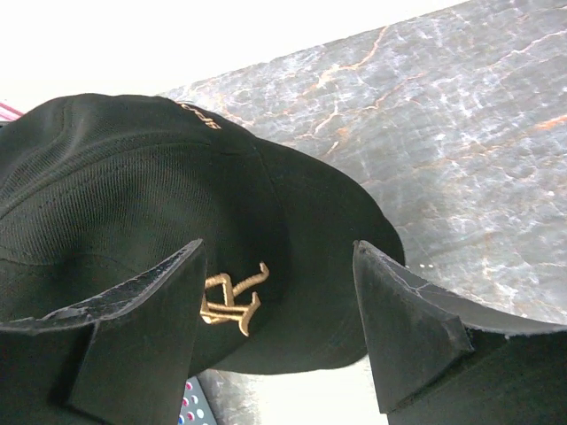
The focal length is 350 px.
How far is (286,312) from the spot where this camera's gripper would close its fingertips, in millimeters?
78

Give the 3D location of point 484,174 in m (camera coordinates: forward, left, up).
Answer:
(0.318, -0.186, 0.036)

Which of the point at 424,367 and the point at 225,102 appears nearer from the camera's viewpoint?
the point at 424,367

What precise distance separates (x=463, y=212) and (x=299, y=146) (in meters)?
0.196

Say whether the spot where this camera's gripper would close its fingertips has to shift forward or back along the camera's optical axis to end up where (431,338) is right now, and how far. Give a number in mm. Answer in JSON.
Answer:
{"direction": "back", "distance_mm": 77}

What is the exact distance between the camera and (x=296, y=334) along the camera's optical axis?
22.3 cm

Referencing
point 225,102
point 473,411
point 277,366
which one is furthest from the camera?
point 225,102

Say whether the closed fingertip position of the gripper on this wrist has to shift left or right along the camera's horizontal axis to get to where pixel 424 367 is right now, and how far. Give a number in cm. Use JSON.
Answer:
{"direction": "right", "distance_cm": 3.3}

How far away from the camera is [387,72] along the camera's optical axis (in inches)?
15.52

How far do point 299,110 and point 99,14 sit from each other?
29.2 cm

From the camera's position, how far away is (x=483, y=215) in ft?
1.014

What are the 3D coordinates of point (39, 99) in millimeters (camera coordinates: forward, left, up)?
(674, 480, 225)

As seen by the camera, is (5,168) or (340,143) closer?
(5,168)

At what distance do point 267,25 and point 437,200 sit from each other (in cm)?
30.0

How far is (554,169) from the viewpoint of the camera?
29.5 cm

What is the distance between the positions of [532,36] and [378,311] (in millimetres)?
371

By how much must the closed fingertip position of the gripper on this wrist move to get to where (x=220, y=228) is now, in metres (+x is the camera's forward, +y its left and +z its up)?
(0.024, 0.030, 0.009)

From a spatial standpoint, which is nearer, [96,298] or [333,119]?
[96,298]

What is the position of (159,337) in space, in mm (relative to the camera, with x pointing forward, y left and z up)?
(91, 33, -33)

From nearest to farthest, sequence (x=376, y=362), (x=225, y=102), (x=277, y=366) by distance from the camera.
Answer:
(x=376, y=362) < (x=277, y=366) < (x=225, y=102)

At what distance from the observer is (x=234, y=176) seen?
7.22 inches

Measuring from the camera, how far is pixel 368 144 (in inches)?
14.90

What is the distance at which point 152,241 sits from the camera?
16.1 centimetres

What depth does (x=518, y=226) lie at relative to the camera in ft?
0.967

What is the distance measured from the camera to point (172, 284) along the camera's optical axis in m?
0.102

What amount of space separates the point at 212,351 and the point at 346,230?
0.345ft

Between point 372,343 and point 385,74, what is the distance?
0.354 metres
